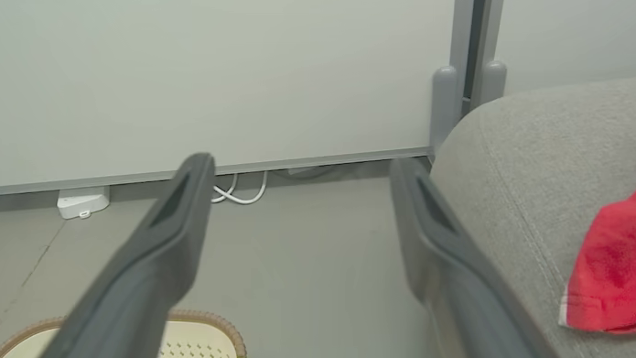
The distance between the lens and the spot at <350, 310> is 68.0 cm.
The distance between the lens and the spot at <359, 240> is 78.2 cm.
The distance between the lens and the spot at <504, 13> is 67.7 cm.
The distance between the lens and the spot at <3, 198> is 95.2 cm.
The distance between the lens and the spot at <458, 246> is 8.2 cm.
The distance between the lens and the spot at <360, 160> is 85.3 cm.
